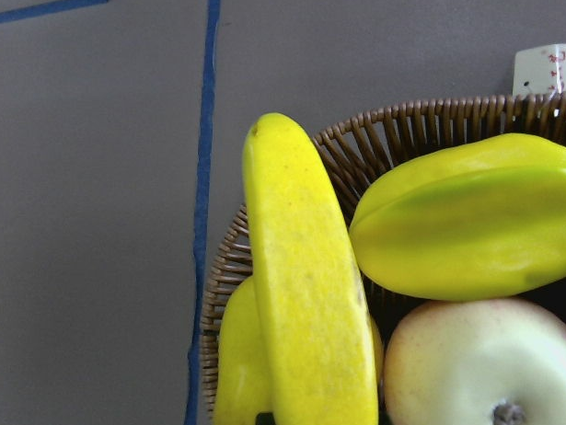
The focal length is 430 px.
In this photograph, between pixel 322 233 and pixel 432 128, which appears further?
pixel 432 128

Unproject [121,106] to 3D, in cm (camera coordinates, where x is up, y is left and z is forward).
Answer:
(7.8, 11.8, 31.1)

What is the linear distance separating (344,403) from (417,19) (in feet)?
0.728

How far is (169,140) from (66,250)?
11.4 cm

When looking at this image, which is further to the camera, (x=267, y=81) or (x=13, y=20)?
(x=13, y=20)

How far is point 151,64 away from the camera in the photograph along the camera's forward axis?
1.003ft

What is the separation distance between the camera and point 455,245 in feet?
0.539

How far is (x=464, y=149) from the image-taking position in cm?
18.2

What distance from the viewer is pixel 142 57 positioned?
1.014 ft

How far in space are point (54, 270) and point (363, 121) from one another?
0.251 m

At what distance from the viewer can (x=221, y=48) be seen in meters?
0.289

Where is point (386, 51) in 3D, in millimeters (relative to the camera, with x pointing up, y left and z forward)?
(96, -61, 253)

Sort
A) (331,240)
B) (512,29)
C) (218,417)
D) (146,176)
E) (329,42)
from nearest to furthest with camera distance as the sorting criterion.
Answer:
(331,240) < (218,417) < (512,29) < (329,42) < (146,176)

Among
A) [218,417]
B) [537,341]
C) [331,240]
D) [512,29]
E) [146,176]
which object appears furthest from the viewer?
[146,176]

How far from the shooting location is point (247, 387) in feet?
0.537

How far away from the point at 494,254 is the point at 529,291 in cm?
2.5

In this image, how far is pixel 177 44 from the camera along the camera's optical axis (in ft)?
0.986

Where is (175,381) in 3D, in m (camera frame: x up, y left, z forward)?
(-0.109, 0.069, 0.275)

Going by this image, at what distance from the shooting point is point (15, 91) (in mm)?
347

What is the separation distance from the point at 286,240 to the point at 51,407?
27.9cm

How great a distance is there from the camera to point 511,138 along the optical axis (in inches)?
7.10

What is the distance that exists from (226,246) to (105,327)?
13.3 cm

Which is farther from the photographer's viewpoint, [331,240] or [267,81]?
[267,81]
